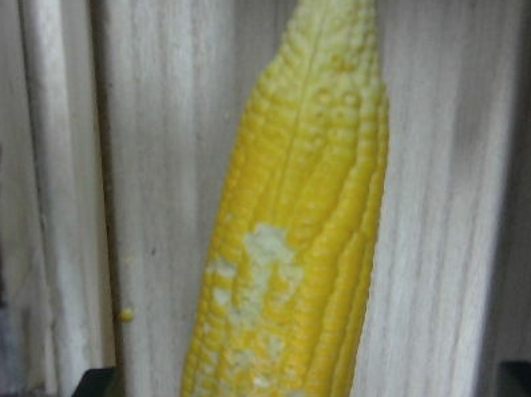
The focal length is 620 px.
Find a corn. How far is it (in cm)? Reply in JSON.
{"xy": [270, 360], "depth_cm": 16.4}
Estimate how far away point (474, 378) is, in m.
0.23
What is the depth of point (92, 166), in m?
0.18
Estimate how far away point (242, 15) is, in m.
0.19
